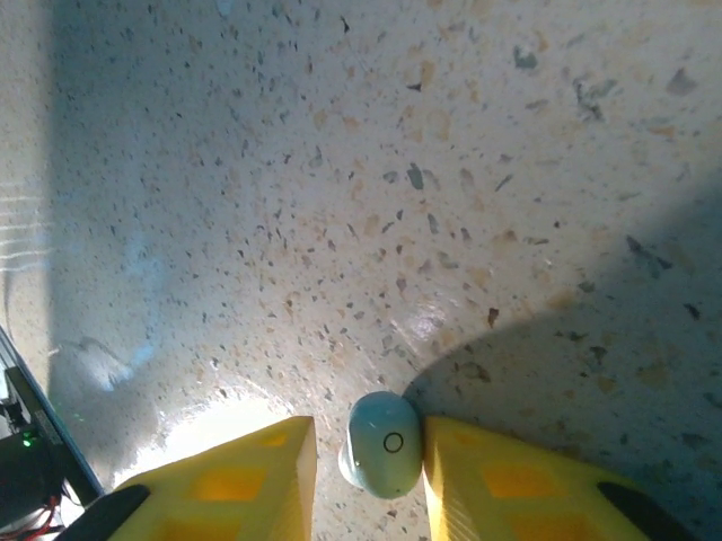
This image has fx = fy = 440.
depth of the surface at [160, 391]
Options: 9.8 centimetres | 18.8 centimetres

18.8 centimetres

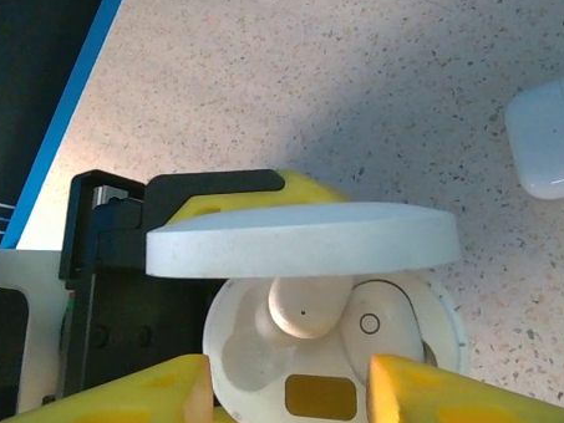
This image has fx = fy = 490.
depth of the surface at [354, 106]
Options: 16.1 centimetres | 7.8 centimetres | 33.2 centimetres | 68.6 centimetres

33.2 centimetres

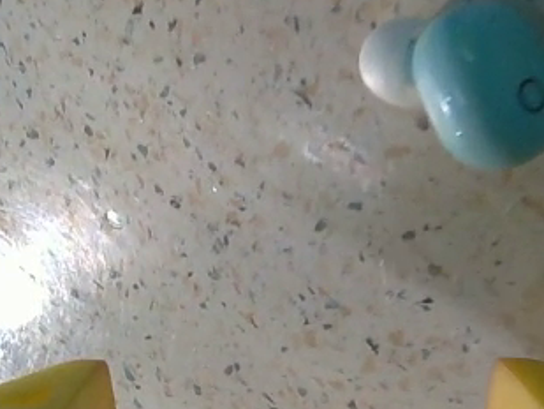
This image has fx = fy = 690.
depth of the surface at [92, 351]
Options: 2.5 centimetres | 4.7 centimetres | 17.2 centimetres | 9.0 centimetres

17.2 centimetres

